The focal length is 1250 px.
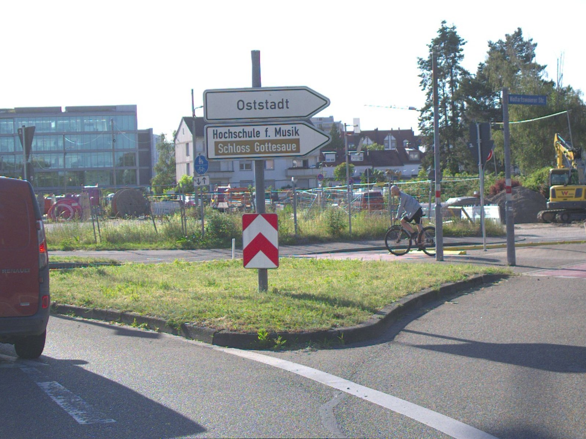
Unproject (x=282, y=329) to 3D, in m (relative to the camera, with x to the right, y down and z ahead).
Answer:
(-0.10, 1.13, 12.95)

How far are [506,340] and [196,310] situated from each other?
4.00 meters

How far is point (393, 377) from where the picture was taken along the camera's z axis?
10.4 metres

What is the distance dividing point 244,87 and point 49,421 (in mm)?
9539

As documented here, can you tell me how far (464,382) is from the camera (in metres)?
10.0

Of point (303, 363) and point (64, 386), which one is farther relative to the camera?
point (303, 363)

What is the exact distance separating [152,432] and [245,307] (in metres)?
6.77

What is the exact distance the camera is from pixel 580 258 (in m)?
26.6

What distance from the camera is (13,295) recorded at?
434 inches

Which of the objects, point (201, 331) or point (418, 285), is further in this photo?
point (418, 285)

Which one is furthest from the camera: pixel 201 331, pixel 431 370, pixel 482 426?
pixel 201 331

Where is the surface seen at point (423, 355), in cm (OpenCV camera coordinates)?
(122, 127, 1176)

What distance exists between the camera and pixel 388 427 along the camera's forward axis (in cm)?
808

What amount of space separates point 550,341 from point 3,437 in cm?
661

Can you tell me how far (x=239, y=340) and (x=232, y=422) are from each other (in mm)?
4791

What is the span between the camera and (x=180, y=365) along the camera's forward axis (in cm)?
1118

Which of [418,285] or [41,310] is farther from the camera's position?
[418,285]

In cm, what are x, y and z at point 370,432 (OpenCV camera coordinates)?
(49, 135, 800)

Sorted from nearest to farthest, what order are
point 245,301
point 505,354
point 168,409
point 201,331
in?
point 168,409, point 505,354, point 201,331, point 245,301

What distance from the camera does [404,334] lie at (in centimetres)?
1358

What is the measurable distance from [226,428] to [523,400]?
2.35 m

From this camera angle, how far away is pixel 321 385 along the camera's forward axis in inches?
394

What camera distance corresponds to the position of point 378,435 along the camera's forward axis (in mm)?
7844
